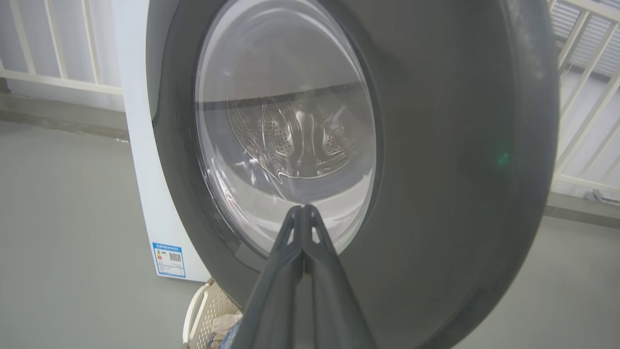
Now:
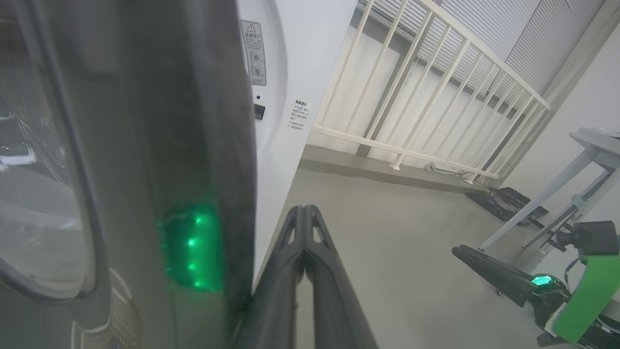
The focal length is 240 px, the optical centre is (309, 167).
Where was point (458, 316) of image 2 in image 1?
out of view
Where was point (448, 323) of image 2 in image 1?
out of view
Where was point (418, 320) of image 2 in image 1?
out of view
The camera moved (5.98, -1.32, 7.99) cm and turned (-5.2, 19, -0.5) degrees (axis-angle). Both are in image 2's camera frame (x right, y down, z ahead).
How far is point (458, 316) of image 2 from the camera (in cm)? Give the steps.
Same point in image 1: out of view, so can't triangulate
Depth by eye ≈ 73.8 cm
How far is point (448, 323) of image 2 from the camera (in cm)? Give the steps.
Same point in image 1: out of view, so can't triangulate
Depth by eye ≈ 70.3 cm
